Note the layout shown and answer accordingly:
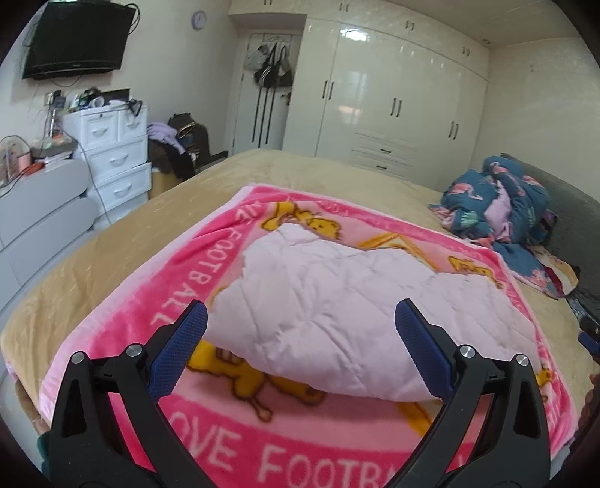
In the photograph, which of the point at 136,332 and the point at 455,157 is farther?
the point at 455,157

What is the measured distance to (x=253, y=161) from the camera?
4.100ft

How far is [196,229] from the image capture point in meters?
0.516

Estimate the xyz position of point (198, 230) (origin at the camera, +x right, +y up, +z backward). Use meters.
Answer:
(-0.238, 0.021, -0.511)

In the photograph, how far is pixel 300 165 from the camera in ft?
4.479

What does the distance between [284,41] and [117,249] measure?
3401 mm

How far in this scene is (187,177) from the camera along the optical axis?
5.238 ft

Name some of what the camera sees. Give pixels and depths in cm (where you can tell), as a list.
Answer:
- small round wall clock (198, 19)
- pale pink quilted garment (338, 311): 25.6 cm
- crumpled dark blue floral quilt (501, 202)
- black wall-mounted television (78, 37)
- tan cover (124, 240): 44.7 cm

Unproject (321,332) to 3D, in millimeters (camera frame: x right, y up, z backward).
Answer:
(24, -99, -233)

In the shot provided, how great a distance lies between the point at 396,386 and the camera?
0.699 ft

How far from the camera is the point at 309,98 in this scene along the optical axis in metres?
2.269

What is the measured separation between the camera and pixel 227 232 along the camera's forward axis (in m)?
0.529

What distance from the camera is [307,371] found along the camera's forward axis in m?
0.208

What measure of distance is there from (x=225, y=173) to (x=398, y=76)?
7.743ft

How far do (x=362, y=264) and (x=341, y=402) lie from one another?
0.204 meters

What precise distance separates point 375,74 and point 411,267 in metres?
2.594

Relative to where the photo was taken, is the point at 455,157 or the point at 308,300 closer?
the point at 308,300

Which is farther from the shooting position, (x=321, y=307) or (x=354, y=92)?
(x=354, y=92)
